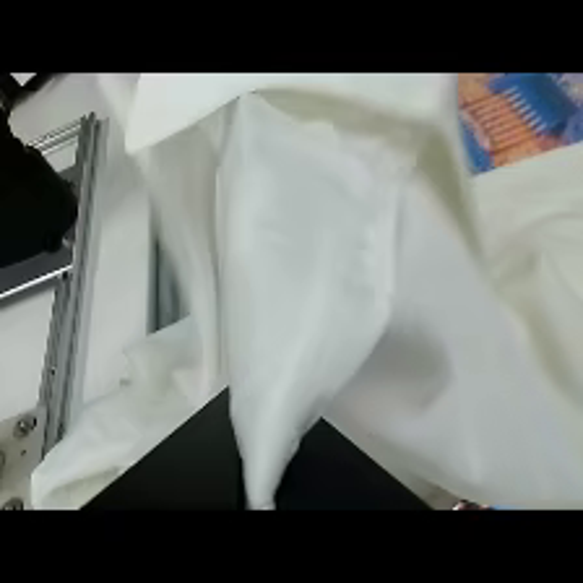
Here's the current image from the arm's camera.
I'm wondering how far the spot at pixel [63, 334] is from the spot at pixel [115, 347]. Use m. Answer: 0.071m
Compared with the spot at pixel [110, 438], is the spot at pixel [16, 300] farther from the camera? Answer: Yes
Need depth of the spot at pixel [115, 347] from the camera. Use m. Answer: 0.561m
